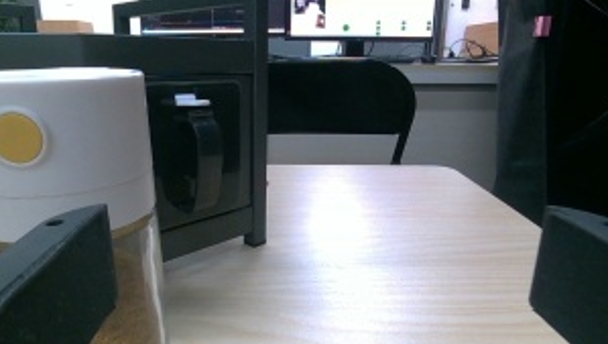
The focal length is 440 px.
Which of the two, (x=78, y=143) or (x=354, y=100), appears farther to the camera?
(x=354, y=100)

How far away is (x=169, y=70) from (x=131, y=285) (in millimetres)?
110

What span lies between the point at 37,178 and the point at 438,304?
0.569 ft

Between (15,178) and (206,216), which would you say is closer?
(15,178)

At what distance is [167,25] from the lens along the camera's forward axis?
71.88 inches

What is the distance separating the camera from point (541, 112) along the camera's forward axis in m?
1.25

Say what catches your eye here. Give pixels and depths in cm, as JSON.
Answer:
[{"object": "spice jar", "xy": [74, 149], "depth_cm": 11.5}]

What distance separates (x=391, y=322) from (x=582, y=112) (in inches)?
50.99

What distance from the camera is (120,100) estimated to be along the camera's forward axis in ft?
0.40

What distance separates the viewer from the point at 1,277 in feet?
0.20

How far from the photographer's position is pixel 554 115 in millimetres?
1270

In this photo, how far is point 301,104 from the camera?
3.302ft

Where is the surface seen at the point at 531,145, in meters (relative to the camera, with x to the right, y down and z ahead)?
(0.628, -0.072, 1.260)

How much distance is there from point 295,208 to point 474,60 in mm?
1636

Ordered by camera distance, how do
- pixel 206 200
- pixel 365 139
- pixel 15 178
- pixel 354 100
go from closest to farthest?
pixel 15 178
pixel 206 200
pixel 354 100
pixel 365 139

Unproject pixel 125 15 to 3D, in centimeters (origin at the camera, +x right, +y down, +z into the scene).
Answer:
(-13.5, -11.8, 33.0)

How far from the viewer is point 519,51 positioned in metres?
1.28

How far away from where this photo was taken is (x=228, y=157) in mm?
231
